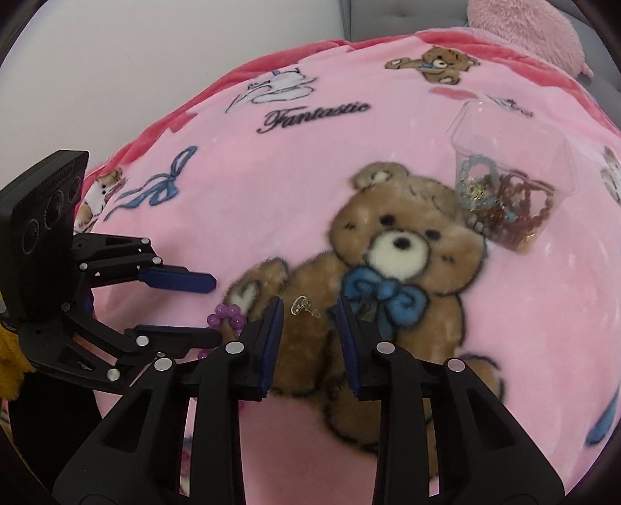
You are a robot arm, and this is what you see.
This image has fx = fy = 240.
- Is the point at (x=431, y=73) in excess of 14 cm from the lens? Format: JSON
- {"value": true}
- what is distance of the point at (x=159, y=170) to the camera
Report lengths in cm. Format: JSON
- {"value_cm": 34.4}
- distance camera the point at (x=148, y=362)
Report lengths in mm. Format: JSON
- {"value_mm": 97}
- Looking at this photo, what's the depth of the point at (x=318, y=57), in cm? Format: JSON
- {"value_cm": 54.7}
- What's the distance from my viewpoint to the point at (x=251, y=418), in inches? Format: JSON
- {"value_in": 4.4}
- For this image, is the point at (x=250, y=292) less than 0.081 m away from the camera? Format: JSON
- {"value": false}
